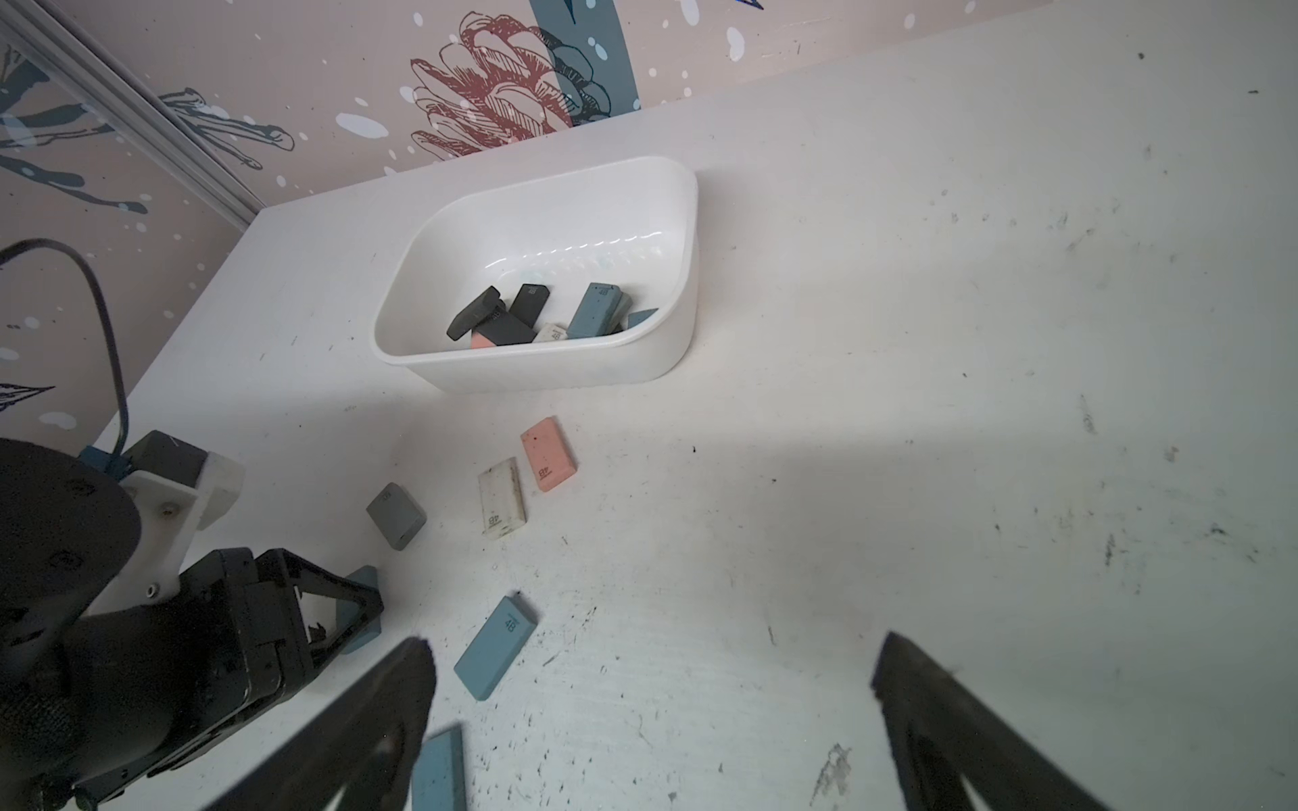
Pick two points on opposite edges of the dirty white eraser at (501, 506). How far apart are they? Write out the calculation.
True size: about 4.6 cm
Opposite edges: (494, 466), (506, 534)
Size in pixels = sqrt((506 - 494)^2 + (534 - 466)^2) = 69 px
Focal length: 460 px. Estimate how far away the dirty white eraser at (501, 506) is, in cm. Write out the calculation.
Depth = focal length * true size / size in pixels = 460 * 4.6 / 69 = 30.7 cm
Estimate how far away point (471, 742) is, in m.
0.246
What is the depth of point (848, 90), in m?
0.411
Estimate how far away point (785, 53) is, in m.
0.471
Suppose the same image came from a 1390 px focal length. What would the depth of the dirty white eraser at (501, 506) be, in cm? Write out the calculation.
Depth = focal length * true size / size in pixels = 1390 * 4.6 / 69 = 92.7 cm
